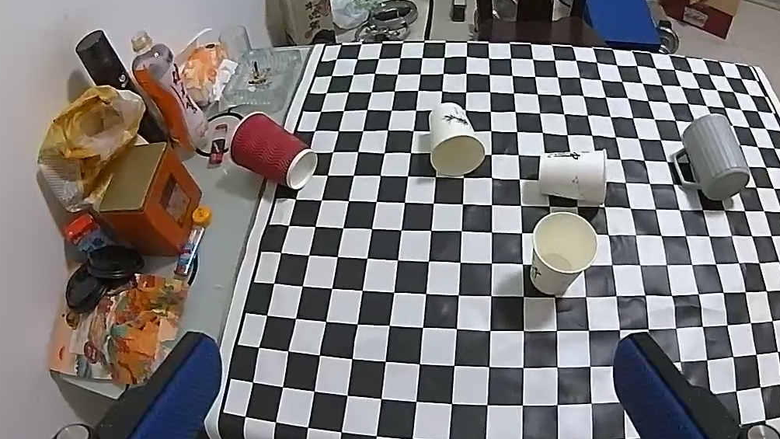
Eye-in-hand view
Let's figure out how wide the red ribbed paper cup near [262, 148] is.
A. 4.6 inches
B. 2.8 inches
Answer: B
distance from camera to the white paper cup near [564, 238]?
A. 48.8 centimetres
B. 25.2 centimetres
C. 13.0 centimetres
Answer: A
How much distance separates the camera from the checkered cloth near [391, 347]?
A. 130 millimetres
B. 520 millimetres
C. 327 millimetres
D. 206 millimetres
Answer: B
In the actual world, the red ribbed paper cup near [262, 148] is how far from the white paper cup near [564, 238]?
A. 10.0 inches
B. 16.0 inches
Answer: B
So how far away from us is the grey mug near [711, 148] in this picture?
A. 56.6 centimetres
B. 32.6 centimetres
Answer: A
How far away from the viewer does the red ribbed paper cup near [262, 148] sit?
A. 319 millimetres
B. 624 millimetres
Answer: B
